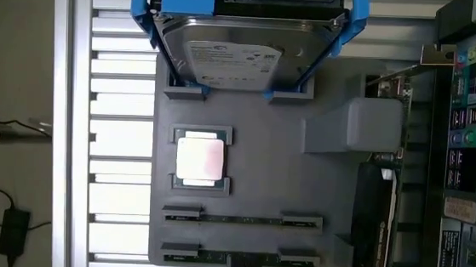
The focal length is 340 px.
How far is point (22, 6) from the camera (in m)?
1.141
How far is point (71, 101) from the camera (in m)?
0.330
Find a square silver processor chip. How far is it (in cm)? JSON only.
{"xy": [199, 156], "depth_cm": 30.5}
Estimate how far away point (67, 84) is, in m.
0.326
